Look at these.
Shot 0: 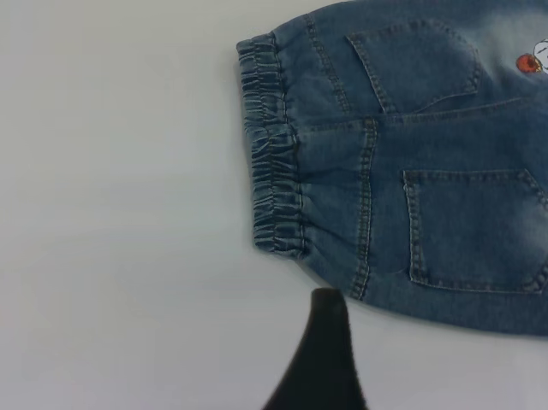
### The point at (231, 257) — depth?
Looks like 44.9 cm.

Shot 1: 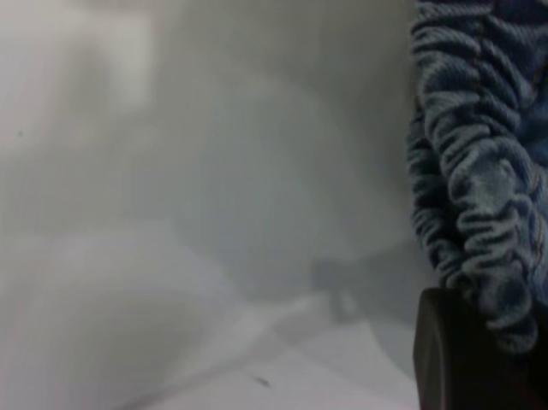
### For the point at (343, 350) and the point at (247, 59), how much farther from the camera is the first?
Depth difference is 4.8 cm.

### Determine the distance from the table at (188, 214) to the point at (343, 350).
It comes to 8.5 cm.

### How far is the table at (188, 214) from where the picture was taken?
It's 17.5 cm away.

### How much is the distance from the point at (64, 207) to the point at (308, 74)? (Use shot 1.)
8.8 cm or so.

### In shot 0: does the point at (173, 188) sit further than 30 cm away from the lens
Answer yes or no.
Yes

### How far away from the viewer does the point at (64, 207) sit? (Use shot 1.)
That's 16.6 cm.

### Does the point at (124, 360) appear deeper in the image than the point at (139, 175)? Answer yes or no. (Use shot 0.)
No

